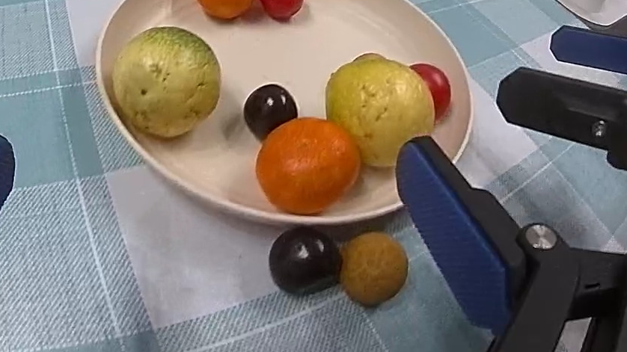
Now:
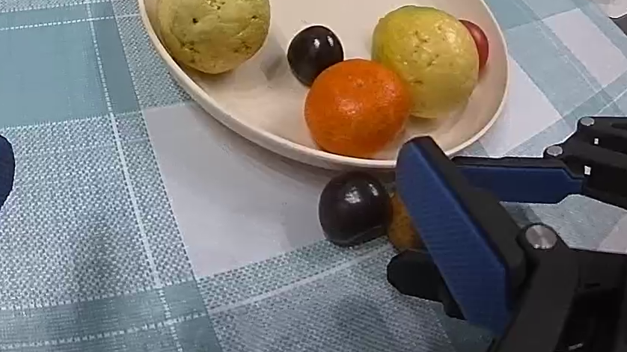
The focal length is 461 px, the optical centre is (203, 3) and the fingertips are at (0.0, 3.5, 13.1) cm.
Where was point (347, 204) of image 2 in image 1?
[294, 259]
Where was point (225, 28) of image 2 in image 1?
[172, 98]
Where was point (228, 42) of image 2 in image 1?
[177, 110]
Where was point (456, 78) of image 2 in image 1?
[407, 129]
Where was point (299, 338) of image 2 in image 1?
out of view
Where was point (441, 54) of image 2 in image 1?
[389, 108]
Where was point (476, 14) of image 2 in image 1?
[440, 54]
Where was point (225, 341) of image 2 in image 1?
out of view
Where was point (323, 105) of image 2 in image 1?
[269, 167]
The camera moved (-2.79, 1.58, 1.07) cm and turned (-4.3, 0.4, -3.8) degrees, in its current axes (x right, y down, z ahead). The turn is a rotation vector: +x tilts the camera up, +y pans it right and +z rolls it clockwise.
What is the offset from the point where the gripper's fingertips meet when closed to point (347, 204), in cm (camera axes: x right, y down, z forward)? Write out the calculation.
Same point in image 1: (294, 259)
Lens distortion: too large to triangulate
Depth by eye ≈ 16.4 cm
Right of the camera ≈ 5.7 cm
Down from the camera ≈ 8.0 cm
Offset = (right, down, depth) - fingertips = (5.7, 8.0, 16.4) - (0.0, 3.5, 13.1) = (5.7, 4.5, 3.3) cm
Between the fingers? no
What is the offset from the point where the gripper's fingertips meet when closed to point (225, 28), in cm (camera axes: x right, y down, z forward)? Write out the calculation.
Same point in image 1: (172, 98)
Lens distortion: small
With the camera's turn undone = (172, 98) rotated by (4.3, -0.4, 3.8) degrees = (164, 60)
Parallax in x = 164 - 225 = -61 px
Pixels from centre = 164 - 203 = -39 px
Depth = (focal length · move right - pixels from centre · move ahead) / parallax = (461 · (-2.79) - (-39) · 1.07) / (-61) = (-1286.19 - (-41.73)) / (-61) = -1244.46 / (-61) = 20.4 cm
Right of the camera = (x - centre x) · depth / focal length = (225 - 203) · 20.4 / 461 = 1.0 cm
Down from the camera = (y - centre y) · depth / focal length = (28 - 3) · 20.4 / 461 = 1.1 cm
Offset = (right, down, depth) - fingertips = (1.0, 1.1, 20.4) - (0.0, 3.5, 13.1) = (1.0, -2.4, 7.3) cm
Between the fingers? no
